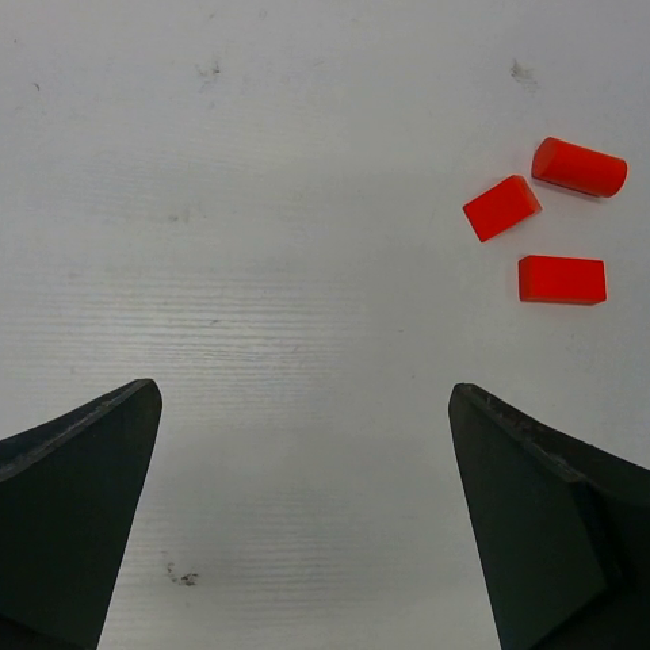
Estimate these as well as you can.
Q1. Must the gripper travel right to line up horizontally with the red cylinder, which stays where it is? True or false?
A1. True.

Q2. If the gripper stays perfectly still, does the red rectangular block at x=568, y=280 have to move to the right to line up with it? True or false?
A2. False.

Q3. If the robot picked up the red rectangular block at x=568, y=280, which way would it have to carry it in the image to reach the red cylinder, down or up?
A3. up

